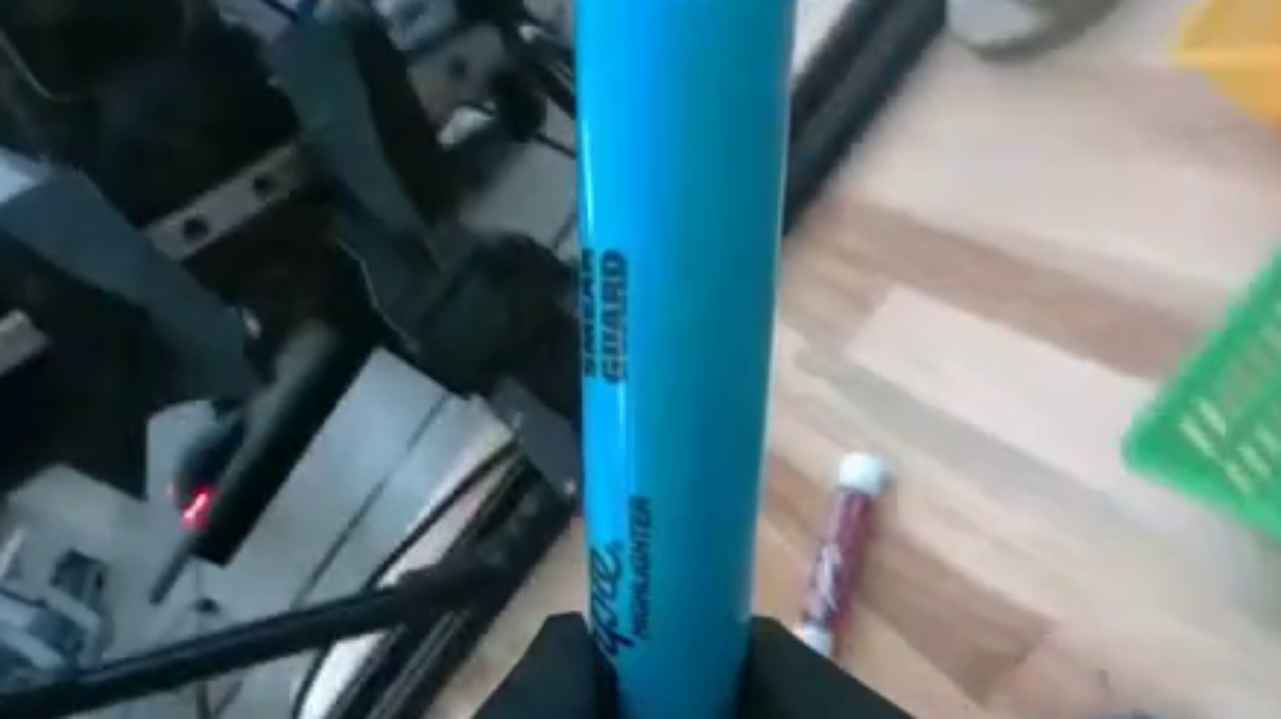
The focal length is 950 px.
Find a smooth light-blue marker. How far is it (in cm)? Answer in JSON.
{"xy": [682, 24], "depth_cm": 6.6}
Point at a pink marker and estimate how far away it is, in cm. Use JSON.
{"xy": [858, 472], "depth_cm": 41.0}
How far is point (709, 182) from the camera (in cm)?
7.0
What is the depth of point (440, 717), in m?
0.585
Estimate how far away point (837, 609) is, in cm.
38.9
